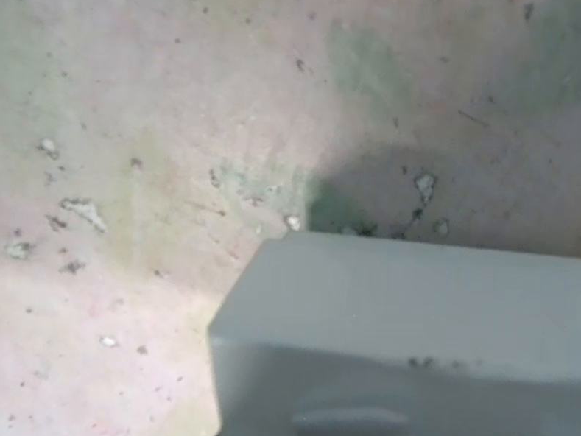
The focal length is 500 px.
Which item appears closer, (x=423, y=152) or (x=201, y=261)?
(x=423, y=152)

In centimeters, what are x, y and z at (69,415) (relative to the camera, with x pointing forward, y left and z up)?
(16.0, 5.5, -4.8)

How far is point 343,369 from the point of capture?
74mm

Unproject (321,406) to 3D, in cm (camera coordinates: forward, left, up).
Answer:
(7.8, -0.6, -2.5)

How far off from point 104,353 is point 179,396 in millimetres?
21

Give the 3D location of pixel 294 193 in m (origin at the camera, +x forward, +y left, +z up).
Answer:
(0.110, -0.002, 0.005)

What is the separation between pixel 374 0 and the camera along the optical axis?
0.087m

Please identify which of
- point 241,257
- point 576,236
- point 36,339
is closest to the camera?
point 576,236

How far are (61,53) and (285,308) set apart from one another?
6.8 centimetres

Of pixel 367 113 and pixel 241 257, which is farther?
pixel 241 257

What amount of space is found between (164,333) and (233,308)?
0.060 metres

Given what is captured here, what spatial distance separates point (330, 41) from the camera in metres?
0.093

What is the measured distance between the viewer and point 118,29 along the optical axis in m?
0.105

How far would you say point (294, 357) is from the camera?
7.6 centimetres

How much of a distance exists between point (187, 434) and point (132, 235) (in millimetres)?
57

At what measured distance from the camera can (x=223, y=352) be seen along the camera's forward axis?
80mm

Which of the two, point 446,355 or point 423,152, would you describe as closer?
point 446,355

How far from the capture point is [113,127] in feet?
0.380

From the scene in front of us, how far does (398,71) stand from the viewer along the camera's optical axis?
91 millimetres

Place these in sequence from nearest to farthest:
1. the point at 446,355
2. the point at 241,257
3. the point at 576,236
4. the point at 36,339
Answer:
1. the point at 446,355
2. the point at 576,236
3. the point at 241,257
4. the point at 36,339

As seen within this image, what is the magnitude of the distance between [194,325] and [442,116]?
7.8cm

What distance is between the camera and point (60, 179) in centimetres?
12.6

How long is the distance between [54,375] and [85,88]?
0.076m
